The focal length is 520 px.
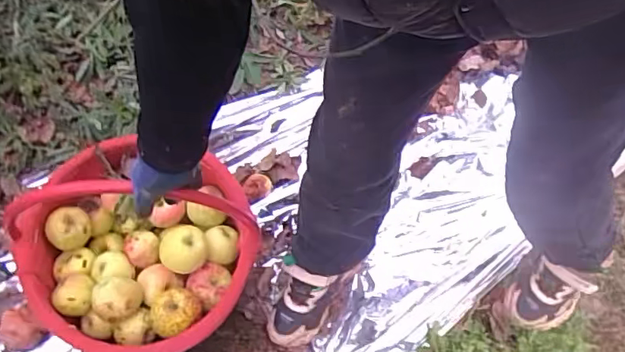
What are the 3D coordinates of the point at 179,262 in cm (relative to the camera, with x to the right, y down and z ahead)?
(-22.3, 14.6, 87.0)

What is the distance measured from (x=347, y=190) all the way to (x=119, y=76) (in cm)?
74.0

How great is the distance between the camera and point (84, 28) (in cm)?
123.3

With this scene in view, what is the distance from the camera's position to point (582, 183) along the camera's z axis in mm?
629

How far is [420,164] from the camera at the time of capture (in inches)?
46.11

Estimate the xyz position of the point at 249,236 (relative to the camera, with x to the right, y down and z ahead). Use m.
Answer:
(-0.108, 0.103, 0.884)

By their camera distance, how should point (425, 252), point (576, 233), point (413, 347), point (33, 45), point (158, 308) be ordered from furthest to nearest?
point (33, 45)
point (425, 252)
point (413, 347)
point (158, 308)
point (576, 233)

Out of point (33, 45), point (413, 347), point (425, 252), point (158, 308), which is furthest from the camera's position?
point (33, 45)

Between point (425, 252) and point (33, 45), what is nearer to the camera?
point (425, 252)

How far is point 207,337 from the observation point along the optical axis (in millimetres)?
927

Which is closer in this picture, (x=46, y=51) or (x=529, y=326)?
(x=529, y=326)

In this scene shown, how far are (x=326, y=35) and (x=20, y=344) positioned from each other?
0.958 m

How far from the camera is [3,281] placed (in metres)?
0.959

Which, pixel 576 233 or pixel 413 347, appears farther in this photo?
pixel 413 347

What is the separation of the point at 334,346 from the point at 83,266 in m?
0.464

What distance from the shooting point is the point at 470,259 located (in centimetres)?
102.1

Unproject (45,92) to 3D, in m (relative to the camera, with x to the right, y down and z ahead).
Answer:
(-0.578, -0.181, 1.122)

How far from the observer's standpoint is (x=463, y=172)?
3.793 ft

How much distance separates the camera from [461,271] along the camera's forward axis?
1.006m

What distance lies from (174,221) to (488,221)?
633 millimetres

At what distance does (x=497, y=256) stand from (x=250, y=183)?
53.0 cm

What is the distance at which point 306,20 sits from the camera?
4.387 feet

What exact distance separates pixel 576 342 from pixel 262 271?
0.577 metres
